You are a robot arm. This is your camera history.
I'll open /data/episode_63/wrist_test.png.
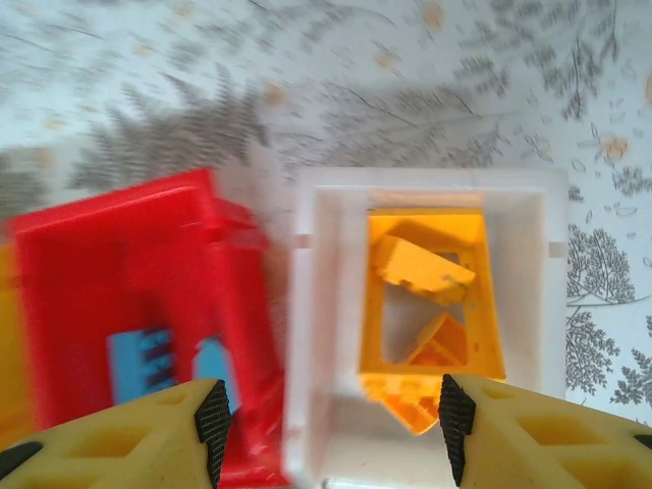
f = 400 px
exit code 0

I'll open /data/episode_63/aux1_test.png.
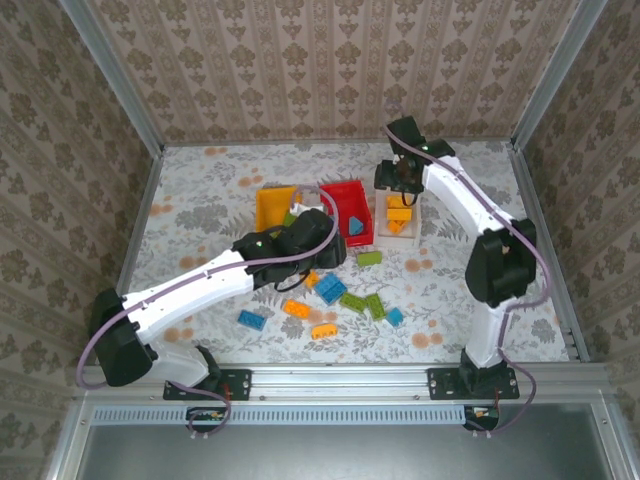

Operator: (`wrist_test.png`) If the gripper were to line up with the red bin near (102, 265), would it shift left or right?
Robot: Left.
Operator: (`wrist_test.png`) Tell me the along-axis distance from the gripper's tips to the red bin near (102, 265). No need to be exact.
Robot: ~16 cm.
